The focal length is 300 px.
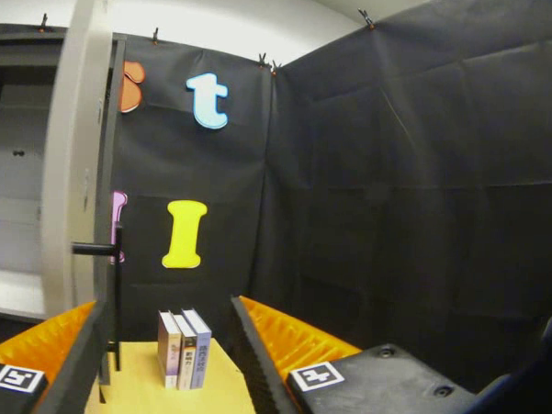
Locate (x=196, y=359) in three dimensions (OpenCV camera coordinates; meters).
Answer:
(-0.148, 0.414, 0.598)

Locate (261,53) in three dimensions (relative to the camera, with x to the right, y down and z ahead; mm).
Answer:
(-18, -820, 1245)

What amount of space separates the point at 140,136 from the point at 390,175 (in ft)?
2.756

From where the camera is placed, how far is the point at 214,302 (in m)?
1.132

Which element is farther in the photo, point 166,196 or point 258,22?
point 258,22

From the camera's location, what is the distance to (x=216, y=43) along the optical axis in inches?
43.96

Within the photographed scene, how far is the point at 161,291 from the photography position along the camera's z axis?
39.60 inches

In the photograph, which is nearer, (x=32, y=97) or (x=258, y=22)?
(x=32, y=97)

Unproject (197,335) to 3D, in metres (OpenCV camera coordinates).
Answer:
(-0.149, 0.331, 0.590)

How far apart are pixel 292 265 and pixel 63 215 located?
1.015 metres

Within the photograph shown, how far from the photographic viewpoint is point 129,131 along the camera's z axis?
2.926 feet

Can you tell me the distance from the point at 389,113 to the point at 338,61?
32.4 centimetres

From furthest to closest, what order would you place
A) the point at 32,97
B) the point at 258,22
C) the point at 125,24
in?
the point at 258,22 → the point at 125,24 → the point at 32,97

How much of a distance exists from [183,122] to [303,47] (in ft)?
3.093

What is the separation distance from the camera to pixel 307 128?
107.9cm

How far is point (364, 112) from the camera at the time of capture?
887mm

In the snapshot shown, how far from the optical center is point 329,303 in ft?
3.118

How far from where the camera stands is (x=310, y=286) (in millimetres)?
1016

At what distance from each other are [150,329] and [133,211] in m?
0.542

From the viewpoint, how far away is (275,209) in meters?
1.178

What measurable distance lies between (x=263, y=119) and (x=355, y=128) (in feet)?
1.487

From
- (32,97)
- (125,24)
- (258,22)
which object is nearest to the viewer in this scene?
(32,97)

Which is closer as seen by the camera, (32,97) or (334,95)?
(32,97)
